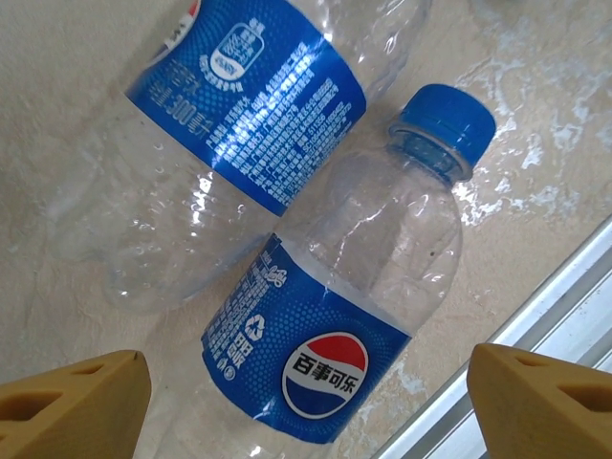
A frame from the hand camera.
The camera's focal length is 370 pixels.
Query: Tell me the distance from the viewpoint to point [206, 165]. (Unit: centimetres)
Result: It's about 9.1 centimetres away.
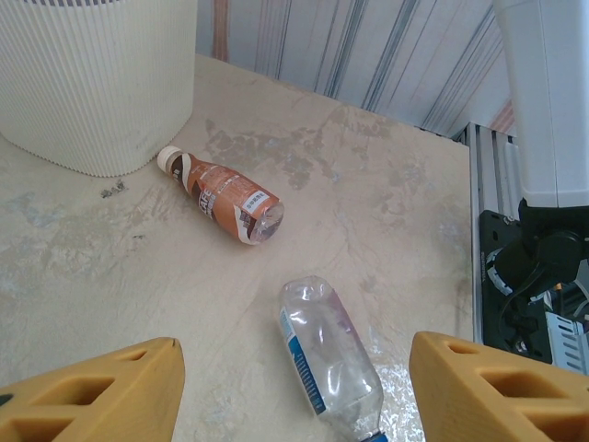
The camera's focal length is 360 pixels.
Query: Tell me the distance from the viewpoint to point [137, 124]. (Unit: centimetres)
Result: It's about 38.1 centimetres away.
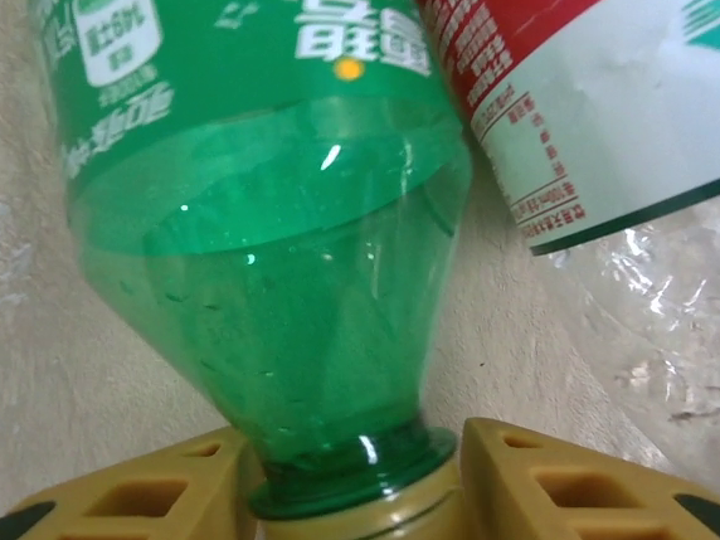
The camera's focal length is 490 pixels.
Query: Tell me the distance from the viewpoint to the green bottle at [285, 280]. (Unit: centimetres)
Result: It's about 6.1 centimetres away.
